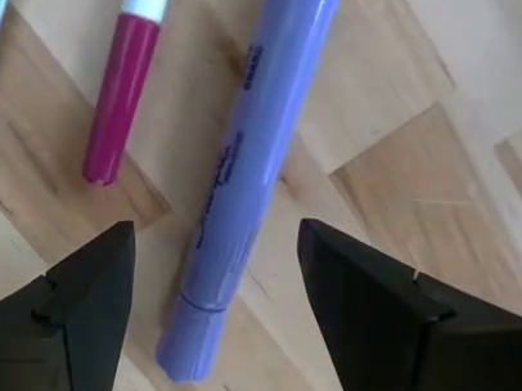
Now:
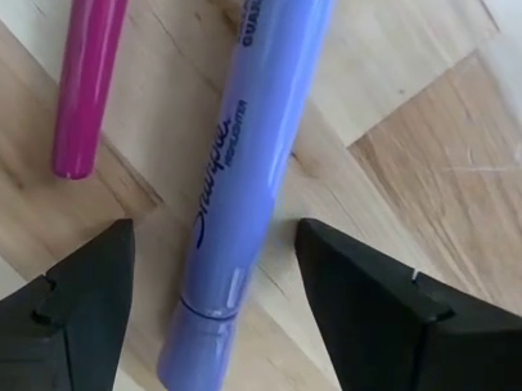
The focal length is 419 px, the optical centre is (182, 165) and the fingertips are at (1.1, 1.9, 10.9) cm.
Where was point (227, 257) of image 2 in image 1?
[222, 257]
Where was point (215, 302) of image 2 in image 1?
[209, 297]
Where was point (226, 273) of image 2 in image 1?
[220, 271]
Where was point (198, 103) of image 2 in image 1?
[205, 133]
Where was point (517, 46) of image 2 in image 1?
[471, 102]
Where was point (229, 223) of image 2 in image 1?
[225, 228]
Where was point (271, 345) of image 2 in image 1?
[252, 340]
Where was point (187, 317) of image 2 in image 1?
[184, 308]
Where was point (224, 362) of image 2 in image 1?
[212, 349]
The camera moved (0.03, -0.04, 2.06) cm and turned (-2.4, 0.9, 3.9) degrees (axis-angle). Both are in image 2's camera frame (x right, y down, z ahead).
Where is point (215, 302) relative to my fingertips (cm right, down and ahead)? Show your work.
Match in image 1: (209, 297)
Lens distortion: small
Corrected for the turn = (209, 297) rotated by (2.4, -0.9, -3.9) degrees = (210, 276)
Parallax in y = 276 - 302 = -26 px
Pixels from centre = 276 - 165 = 111 px
Depth = (focal length * move down - pixels from centre * move ahead) / parallax = (419 * (-0.04) - 111 * 2.06) / (-26) = (-16.76 - 228.66) / (-26) = -245.42 / (-26) = 9.4 cm
Right of the camera = (x - centre x) * depth / focal length = (215 - 182) * 9.4 / 419 = 0.7 cm
Down from the camera = (y - centre y) * depth / focal length = (302 - 165) * 9.4 / 419 = 3.1 cm
Offset = (right, down, depth) - fingertips = (0.7, 3.1, 9.4) - (1.1, 1.9, 10.9) = (-0.4, 1.2, -1.5) cm
Between the fingers? yes
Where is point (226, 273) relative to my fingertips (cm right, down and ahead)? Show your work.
Match in image 1: (220, 271)
Lens distortion: small
Corrected for the turn = (220, 271) rotated by (2.4, -0.9, -3.9) degrees = (219, 250)
Parallax in y = 250 - 273 = -23 px
Pixels from centre = 250 - 165 = 85 px
Depth = (focal length * move down - pixels from centre * move ahead) / parallax = (419 * (-0.04) - 85 * 2.06) / (-23) = (-16.76 - 175.1) / (-23) = -191.86 / (-23) = 8.3 cm
Right of the camera = (x - centre x) * depth / focal length = (226 - 182) * 8.3 / 419 = 0.9 cm
Down from the camera = (y - centre y) * depth / focal length = (273 - 165) * 8.3 / 419 = 2.1 cm
Offset = (right, down, depth) - fingertips = (0.9, 2.1, 8.3) - (1.1, 1.9, 10.9) = (-0.2, 0.2, -2.6) cm
Between the fingers? maybe
